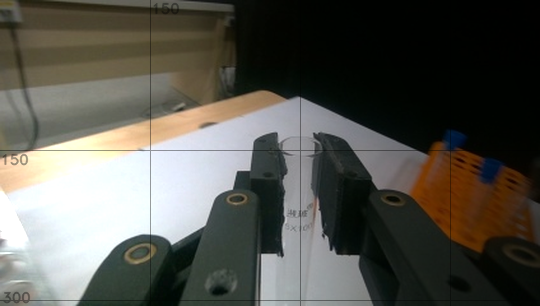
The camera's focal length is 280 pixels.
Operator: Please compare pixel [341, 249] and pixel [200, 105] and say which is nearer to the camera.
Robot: Pixel [341, 249]
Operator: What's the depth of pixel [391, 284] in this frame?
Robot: Approximately 66 millimeters
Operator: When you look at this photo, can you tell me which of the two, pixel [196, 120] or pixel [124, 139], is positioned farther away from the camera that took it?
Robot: Pixel [196, 120]
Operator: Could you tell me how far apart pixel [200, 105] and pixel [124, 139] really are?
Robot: Approximately 1677 millimeters
